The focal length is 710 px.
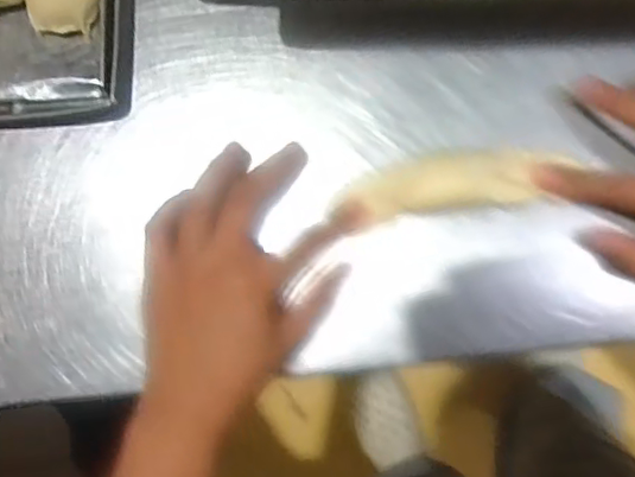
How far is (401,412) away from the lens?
3.862 feet

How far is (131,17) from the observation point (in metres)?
0.43

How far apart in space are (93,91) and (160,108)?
0.134ft

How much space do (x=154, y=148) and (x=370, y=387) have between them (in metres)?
0.84

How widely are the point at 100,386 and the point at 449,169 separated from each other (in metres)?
0.24

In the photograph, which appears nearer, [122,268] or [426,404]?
[122,268]

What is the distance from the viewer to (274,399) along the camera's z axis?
4.059ft

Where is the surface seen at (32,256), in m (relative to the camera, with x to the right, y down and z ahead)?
(-0.172, 0.011, 0.419)

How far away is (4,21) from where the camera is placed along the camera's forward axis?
41.3 cm

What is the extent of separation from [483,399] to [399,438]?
0.514 ft

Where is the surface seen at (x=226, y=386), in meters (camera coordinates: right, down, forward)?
(-0.048, 0.077, 0.366)

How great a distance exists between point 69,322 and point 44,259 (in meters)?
0.04

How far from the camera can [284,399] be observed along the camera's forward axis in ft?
4.05

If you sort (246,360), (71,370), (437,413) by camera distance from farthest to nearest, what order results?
1. (437,413)
2. (71,370)
3. (246,360)

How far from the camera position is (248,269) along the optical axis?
1.251 ft

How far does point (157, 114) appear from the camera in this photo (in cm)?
42.6

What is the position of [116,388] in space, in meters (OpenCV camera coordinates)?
(-0.119, 0.089, 0.414)

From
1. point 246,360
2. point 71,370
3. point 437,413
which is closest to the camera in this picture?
point 246,360

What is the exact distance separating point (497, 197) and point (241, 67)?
0.17 metres

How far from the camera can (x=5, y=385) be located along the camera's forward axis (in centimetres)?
41.3

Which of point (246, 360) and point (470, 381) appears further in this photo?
point (470, 381)

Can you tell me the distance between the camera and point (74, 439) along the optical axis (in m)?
0.55

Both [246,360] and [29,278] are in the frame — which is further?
[29,278]
